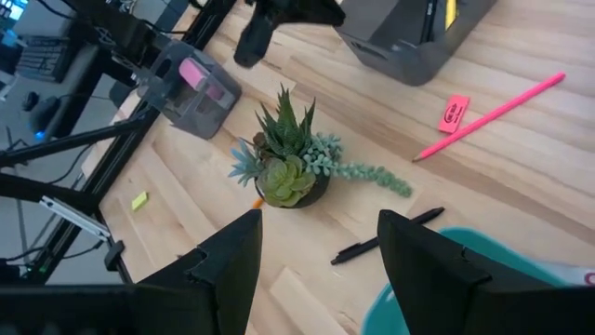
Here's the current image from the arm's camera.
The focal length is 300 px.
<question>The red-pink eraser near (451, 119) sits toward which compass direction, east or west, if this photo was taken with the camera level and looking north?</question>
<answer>East</answer>
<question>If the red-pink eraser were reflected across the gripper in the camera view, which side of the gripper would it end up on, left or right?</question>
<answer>Left</answer>
